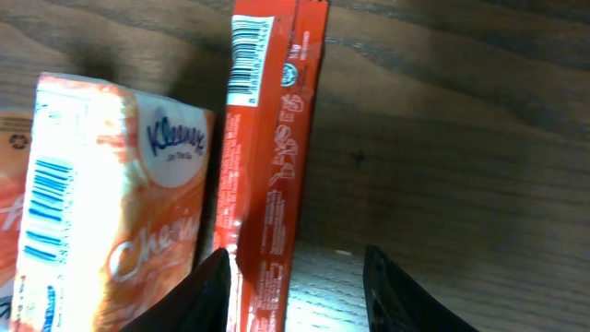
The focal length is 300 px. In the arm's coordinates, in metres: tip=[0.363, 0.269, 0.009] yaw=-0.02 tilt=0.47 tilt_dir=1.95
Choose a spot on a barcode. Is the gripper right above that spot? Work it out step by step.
Barcode: pixel (46, 245)
Spot straight below the gripper: (300, 258)
Gap right in the picture ~ -0.052 m
Gap up in the picture ~ 0.015 m
Picture right, in the arm's axes = (cos(yaw), sin(yaw)) = (cos(-0.02), sin(-0.02)) = (1.000, -0.020)
Picture up, in the arm's axes = (-sin(yaw), cos(yaw)) = (0.020, 1.000)
Move = gap right * picture right + gap up * picture up = -0.052 * (1.000, -0.020) + 0.015 * (0.020, 1.000) = (-0.052, 0.016) m
Goal = tip + move = (0.363, 0.269) + (-0.052, 0.016) = (0.311, 0.285) m
Length of the move = sqrt((-0.052)**2 + 0.016**2) = 0.054 m
Lined up (within 0.02 m)? 0.054 >= 0.02, so no
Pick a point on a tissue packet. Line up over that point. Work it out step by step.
Tissue packet: pixel (120, 148)
Spot straight below the gripper: (300, 258)
Gap right in the picture ~ -0.033 m
Gap up in the picture ~ 0.038 m
Picture right, in the arm's axes = (cos(yaw), sin(yaw)) = (cos(-0.02), sin(-0.02)) = (1.000, -0.020)
Picture up, in the arm's axes = (-sin(yaw), cos(yaw)) = (0.020, 1.000)
Move = gap right * picture right + gap up * picture up = -0.033 * (1.000, -0.020) + 0.038 * (0.020, 1.000) = (-0.032, 0.039) m
Goal = tip + move = (0.363, 0.269) + (-0.032, 0.039) = (0.331, 0.308) m
Length of the move = sqrt((-0.032)**2 + 0.039**2) = 0.050 m
Lined up before the move (within 0.02 m)? 0.050 >= 0.02, so no
